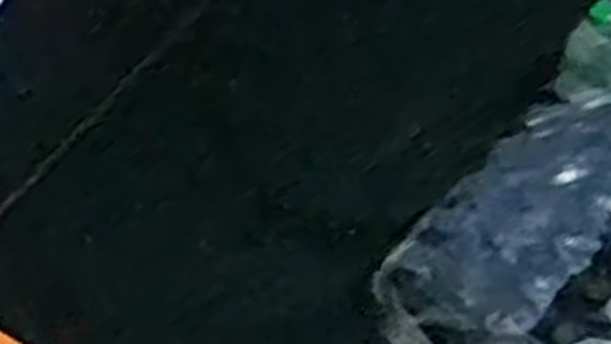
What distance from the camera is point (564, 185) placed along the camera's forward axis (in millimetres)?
1289

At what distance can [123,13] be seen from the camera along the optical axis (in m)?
1.23

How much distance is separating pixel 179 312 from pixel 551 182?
0.42 m

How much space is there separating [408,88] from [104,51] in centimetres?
31.4

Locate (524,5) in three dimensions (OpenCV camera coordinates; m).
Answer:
(0.228, -0.174, 1.298)

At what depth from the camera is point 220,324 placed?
1.34 meters

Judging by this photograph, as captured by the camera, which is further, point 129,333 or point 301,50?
point 129,333

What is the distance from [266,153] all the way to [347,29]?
0.15 meters

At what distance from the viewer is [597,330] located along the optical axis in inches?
46.04

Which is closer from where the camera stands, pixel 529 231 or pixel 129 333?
pixel 529 231

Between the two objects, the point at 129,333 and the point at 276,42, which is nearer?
the point at 276,42

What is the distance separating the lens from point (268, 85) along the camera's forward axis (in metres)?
1.25

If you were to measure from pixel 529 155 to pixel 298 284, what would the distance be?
0.28 meters

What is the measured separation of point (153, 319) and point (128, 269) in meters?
0.06

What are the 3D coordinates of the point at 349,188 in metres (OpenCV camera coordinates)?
(0.043, 0.016, 1.214)

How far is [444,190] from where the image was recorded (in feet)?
4.08

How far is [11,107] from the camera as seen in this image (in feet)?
4.05

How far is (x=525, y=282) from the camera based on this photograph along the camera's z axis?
47.40 inches

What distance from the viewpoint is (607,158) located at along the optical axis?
4.270 ft

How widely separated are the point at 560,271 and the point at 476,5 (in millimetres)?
281

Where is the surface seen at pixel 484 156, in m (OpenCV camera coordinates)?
(0.183, -0.015, 1.271)
